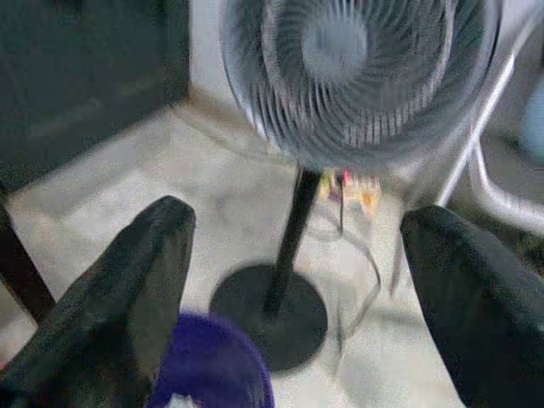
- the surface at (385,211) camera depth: 111.5cm.
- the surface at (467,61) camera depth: 30.0cm.
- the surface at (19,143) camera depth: 89.2cm.
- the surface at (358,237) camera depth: 102.2cm.
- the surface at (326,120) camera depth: 37.0cm.
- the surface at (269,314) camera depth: 79.0cm.
